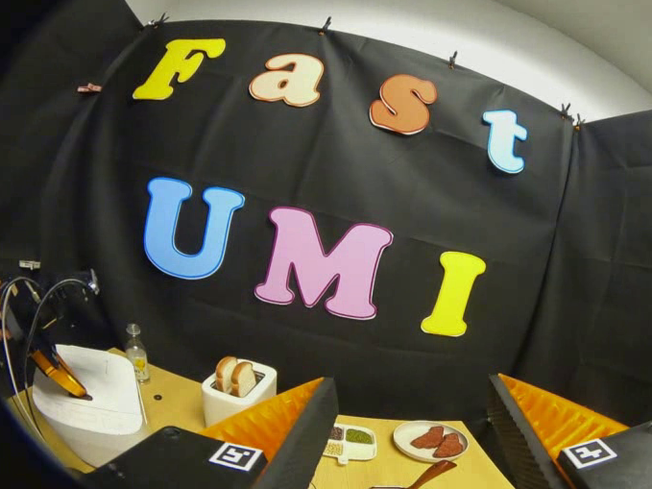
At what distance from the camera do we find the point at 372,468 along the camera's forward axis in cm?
51.8

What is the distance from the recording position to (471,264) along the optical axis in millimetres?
897

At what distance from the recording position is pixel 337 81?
35.70 inches

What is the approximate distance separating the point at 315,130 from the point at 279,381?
0.88 meters

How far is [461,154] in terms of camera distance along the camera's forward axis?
91.8 centimetres

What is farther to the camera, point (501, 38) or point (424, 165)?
point (501, 38)

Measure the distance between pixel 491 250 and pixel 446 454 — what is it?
726 mm

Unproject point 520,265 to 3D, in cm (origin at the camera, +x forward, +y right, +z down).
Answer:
(90.2, 65.9, 8.6)

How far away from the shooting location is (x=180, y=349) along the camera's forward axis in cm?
88.5

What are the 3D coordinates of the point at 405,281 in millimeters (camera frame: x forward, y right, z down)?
(891, 234, 128)

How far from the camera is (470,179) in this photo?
913 mm

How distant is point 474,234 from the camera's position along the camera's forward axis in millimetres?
901

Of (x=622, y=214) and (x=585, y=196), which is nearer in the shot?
(x=622, y=214)

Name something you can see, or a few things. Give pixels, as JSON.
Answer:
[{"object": "rice cooker", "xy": [89, 408]}]

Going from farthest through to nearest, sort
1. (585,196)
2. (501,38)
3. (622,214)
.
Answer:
(501,38)
(585,196)
(622,214)

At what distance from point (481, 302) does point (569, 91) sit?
142.0cm

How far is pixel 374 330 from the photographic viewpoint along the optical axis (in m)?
0.89

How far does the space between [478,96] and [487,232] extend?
612 millimetres
